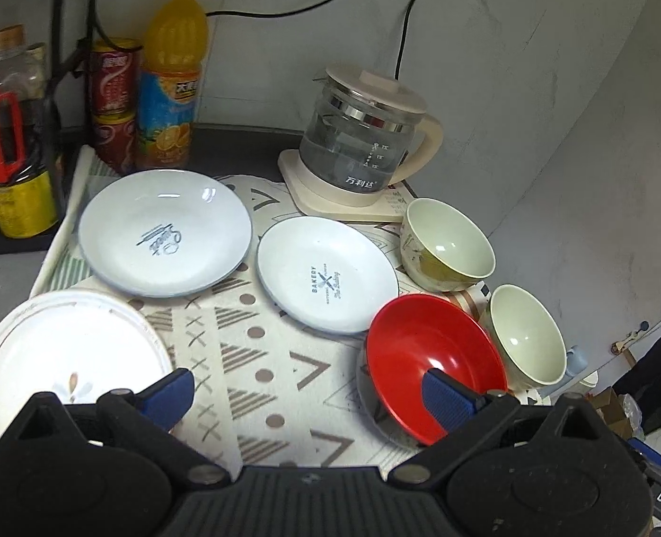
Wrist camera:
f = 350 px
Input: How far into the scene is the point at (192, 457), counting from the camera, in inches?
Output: 2.4 in.
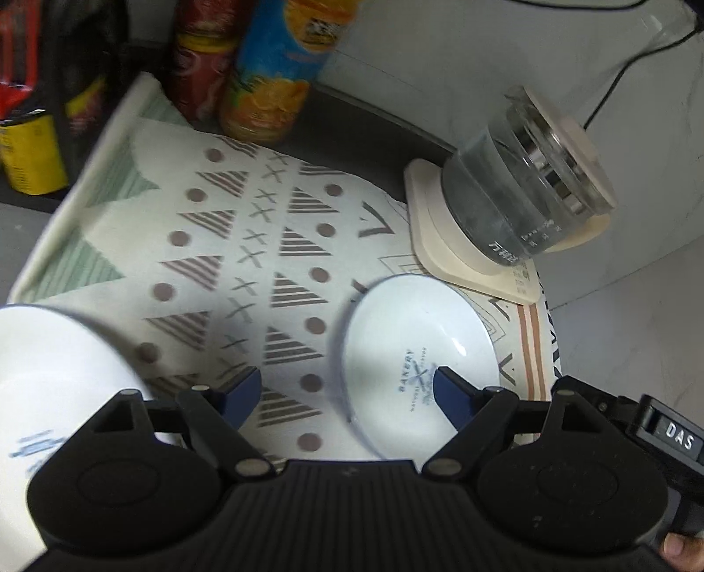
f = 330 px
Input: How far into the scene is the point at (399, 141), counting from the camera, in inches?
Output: 14.5 in.
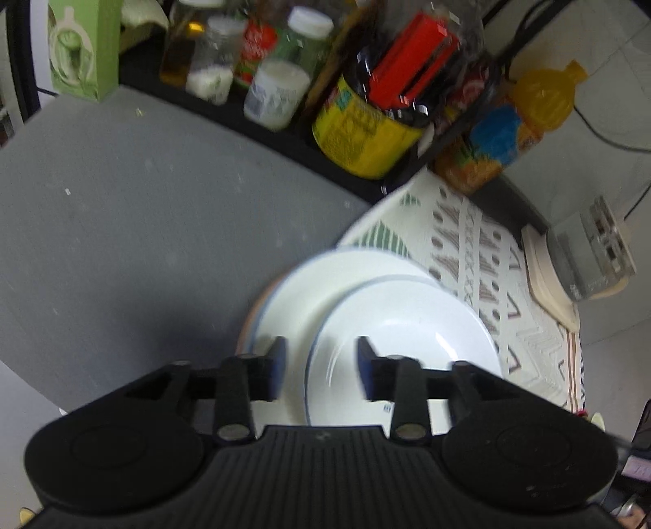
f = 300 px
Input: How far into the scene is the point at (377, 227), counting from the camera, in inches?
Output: 12.1 in.
